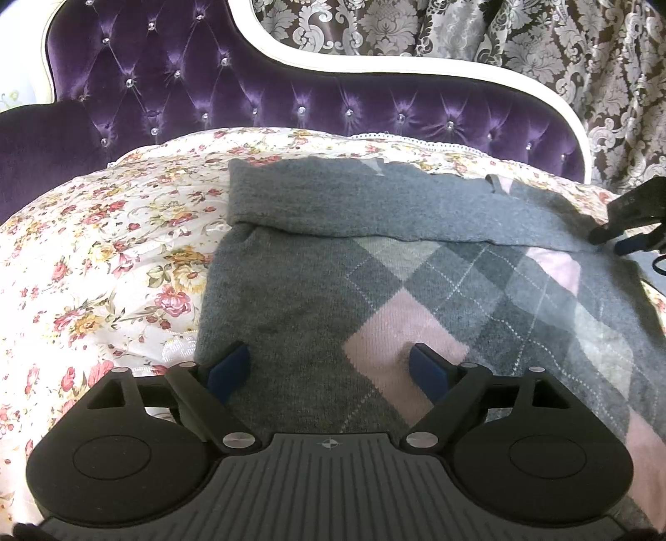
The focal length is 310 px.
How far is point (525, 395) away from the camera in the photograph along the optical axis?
71 mm

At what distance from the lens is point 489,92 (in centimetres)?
47.0

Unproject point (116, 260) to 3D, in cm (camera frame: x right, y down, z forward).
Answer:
(-15.9, -1.3, 19.3)

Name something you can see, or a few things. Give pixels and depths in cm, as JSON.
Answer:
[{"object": "grey knitted sweater", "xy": [300, 300], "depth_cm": 16.5}, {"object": "floral cover", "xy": [104, 258], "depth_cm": 19.6}, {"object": "purple button-tufted sofa", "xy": [175, 79], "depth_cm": 45.7}]

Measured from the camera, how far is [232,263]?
0.600 feet

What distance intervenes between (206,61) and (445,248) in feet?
1.860

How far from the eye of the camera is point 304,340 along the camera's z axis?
143 mm

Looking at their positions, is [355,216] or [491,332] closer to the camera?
[491,332]

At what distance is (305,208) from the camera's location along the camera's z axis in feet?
0.783

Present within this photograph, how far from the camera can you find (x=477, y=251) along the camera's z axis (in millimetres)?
217

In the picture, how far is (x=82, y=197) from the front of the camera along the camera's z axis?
11.46 inches

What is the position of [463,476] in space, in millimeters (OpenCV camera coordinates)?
(26, 38, 46)

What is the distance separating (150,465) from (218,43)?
2.177 feet

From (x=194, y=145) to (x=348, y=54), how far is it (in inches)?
14.28

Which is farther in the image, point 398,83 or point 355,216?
point 398,83

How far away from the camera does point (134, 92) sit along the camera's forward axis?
17.00 inches

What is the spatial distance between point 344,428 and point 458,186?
0.310 m

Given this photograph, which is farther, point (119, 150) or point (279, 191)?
point (119, 150)
